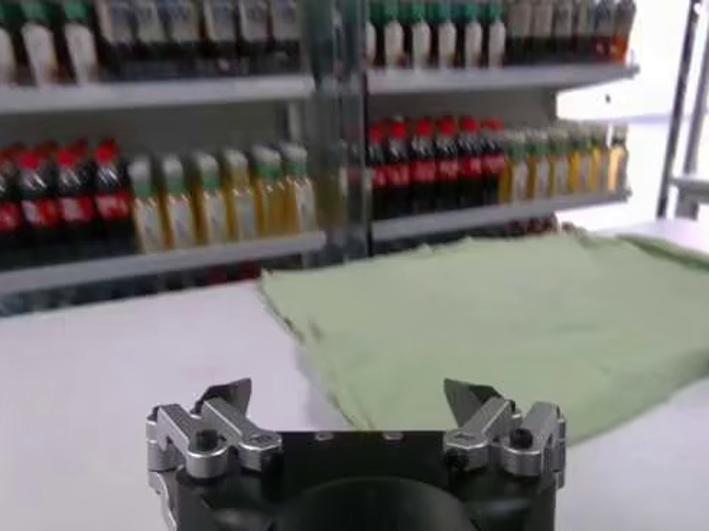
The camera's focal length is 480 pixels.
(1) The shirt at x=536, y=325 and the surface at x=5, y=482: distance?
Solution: 419 millimetres
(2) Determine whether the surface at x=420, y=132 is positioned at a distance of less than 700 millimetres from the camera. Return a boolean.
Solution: False
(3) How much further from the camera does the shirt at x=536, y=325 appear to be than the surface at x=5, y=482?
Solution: 176 millimetres
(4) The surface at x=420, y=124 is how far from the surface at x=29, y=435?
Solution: 809 millimetres
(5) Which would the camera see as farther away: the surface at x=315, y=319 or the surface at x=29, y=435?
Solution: The surface at x=315, y=319
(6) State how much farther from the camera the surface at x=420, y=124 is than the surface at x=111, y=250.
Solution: 193 millimetres
